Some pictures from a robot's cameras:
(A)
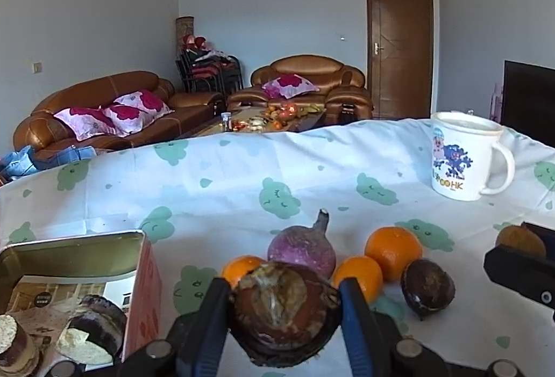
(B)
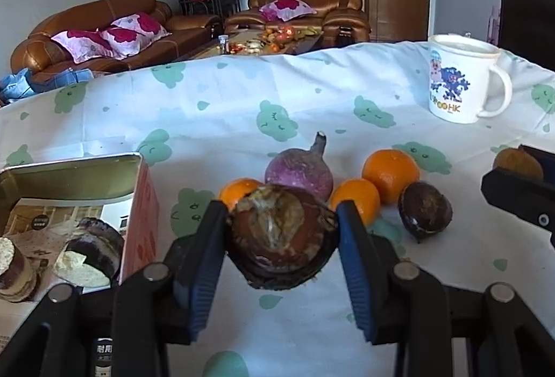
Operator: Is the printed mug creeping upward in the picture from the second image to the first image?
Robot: No.
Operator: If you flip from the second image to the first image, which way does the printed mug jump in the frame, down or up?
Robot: Down.
